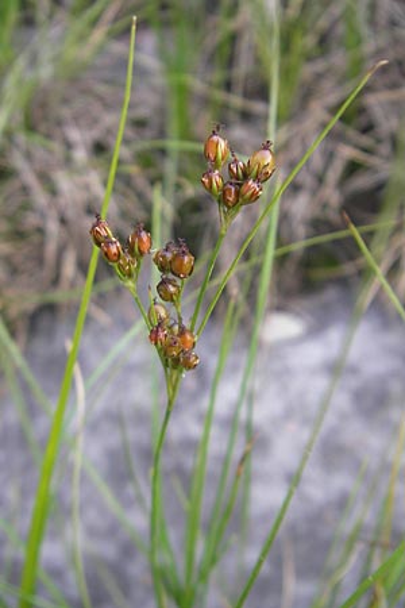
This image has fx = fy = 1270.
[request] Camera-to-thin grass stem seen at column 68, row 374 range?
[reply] 12.1 centimeters
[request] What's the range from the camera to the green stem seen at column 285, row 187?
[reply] 10.8 centimeters
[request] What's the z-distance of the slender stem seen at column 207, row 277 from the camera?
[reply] 10.1 centimeters
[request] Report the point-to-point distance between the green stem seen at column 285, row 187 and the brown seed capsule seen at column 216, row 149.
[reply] 0.9 centimeters
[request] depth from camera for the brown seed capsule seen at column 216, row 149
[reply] 10.2 centimeters
